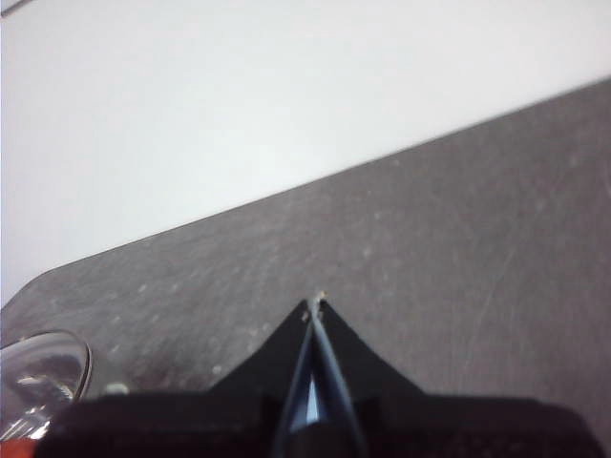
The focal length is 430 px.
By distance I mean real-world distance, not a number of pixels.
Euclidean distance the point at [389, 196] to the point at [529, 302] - 0.294 m.
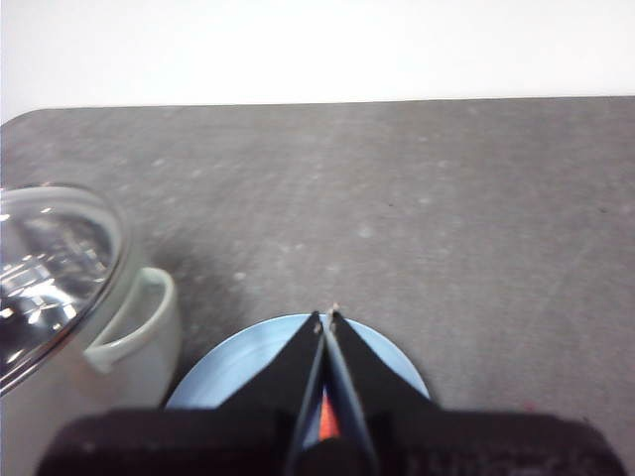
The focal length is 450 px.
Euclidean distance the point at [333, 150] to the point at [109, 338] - 0.436 m.
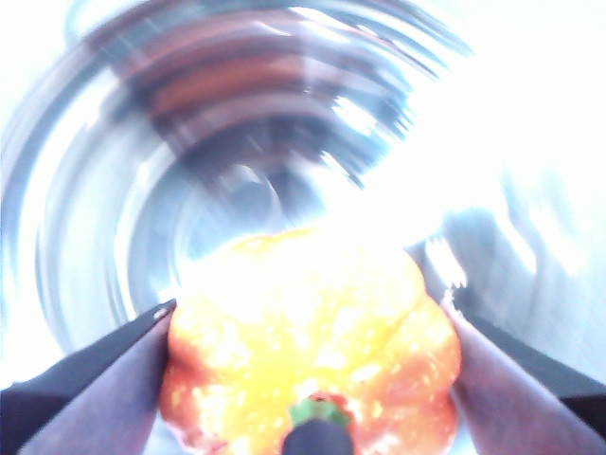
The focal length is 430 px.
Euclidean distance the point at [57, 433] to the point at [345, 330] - 0.055 m.
